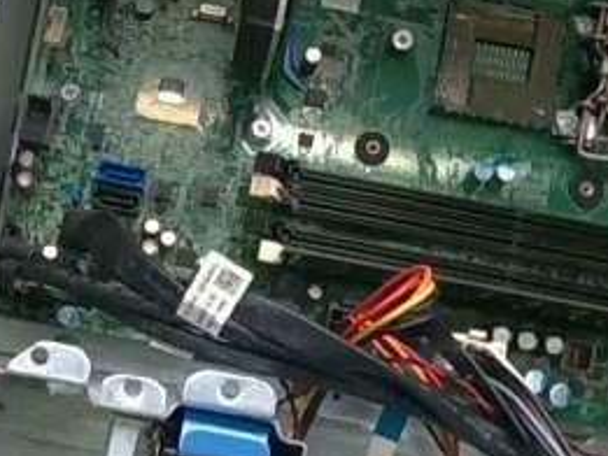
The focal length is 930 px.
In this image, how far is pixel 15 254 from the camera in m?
0.277

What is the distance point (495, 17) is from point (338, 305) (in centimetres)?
11.9

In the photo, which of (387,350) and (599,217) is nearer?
(387,350)

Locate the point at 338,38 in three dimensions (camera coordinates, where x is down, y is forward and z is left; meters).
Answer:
(-0.064, 0.336, -0.011)

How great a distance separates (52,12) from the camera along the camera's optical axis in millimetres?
319

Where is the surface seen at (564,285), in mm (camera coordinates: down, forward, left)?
(20, 324, -85)

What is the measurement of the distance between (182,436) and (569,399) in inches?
7.56

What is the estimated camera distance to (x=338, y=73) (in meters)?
0.334

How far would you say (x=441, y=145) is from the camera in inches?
13.21

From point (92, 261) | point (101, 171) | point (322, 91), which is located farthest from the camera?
point (322, 91)

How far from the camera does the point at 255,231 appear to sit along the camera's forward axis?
303 mm

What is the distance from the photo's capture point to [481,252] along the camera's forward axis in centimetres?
32.5

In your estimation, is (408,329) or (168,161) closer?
(408,329)

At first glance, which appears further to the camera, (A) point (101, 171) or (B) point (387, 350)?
(A) point (101, 171)

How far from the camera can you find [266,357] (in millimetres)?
248

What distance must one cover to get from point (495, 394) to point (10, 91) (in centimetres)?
17.9

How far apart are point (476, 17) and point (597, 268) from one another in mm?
95

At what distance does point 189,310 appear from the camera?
243 mm

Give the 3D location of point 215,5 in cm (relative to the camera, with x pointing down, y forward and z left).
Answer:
(-7.5, 32.8, 3.1)

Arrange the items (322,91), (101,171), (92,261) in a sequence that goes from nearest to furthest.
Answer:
(92,261) < (101,171) < (322,91)

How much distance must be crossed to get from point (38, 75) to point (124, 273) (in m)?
0.100

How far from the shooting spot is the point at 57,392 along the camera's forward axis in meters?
0.172

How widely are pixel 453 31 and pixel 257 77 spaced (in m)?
0.082
